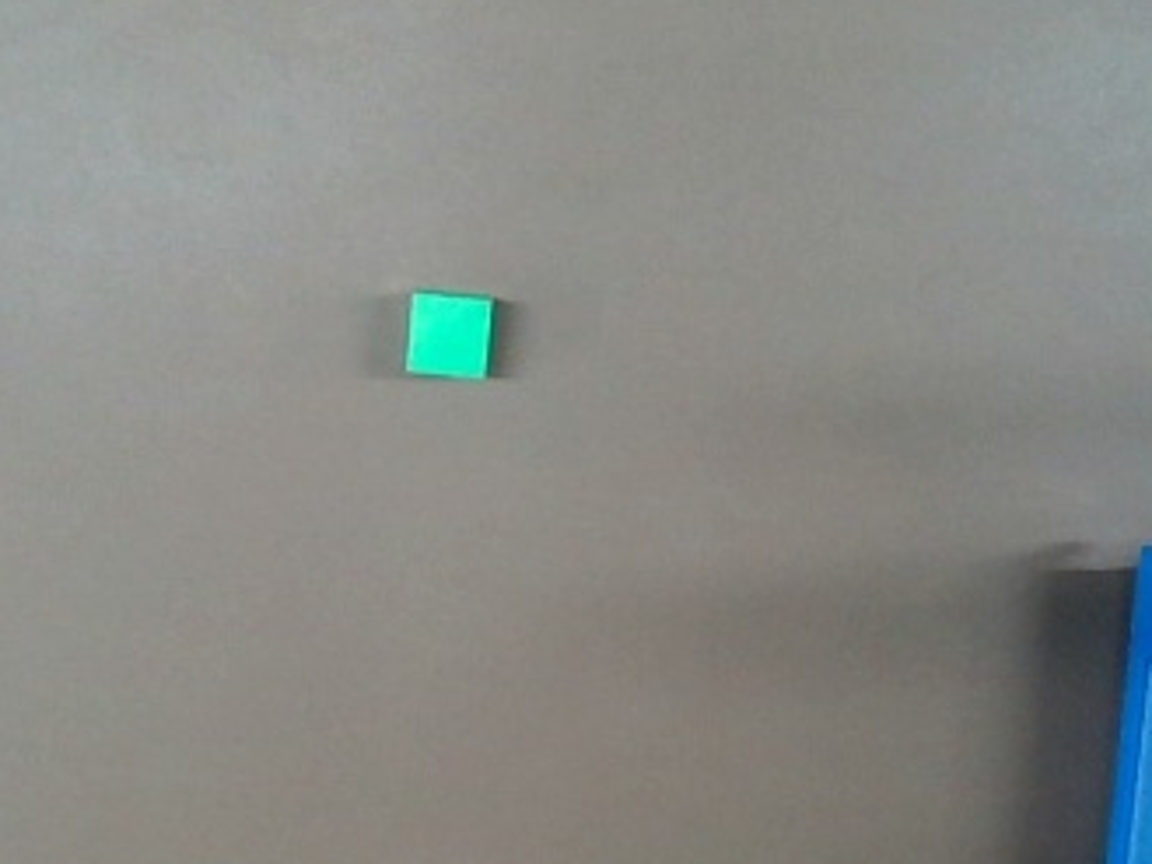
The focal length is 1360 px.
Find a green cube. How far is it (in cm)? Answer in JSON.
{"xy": [449, 327], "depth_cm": 60.4}
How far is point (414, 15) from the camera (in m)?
0.60
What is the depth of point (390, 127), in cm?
60.8
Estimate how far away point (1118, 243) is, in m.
0.60
